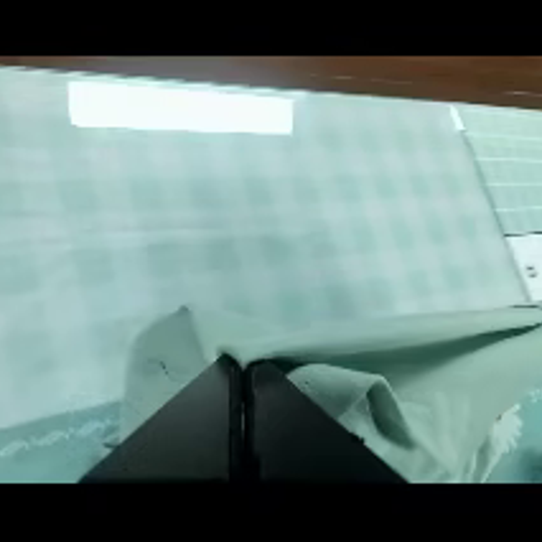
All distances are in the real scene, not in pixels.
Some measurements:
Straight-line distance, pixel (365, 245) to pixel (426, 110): 12.5 in.
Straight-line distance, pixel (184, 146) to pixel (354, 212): 10.0 in.
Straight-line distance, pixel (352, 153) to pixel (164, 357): 16.9 in.
